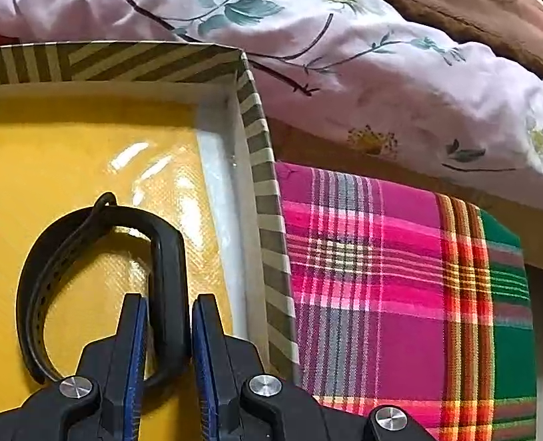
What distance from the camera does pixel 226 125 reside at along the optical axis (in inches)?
6.78

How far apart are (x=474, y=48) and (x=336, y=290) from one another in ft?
1.192

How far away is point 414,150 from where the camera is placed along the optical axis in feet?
1.293

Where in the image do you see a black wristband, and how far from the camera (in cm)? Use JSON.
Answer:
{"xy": [102, 285], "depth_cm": 13.1}

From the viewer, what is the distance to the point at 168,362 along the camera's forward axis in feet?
0.354

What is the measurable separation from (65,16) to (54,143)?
247mm

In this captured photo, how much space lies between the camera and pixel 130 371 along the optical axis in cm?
7.8

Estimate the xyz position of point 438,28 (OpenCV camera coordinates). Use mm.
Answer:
(203, -209, 406)

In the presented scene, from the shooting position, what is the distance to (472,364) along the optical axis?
15.7 centimetres

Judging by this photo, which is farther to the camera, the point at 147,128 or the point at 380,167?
the point at 380,167

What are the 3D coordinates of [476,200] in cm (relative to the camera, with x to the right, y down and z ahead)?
(25.2, -2.1, 45.4)

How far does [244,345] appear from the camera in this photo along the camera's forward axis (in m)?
0.093

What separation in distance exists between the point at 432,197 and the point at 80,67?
172 mm

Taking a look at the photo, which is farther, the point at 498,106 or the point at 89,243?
the point at 498,106

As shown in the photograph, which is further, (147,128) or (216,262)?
(147,128)

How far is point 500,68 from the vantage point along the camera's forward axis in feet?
1.285

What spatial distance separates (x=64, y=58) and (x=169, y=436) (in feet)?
0.494

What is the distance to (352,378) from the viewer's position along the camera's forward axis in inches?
5.58
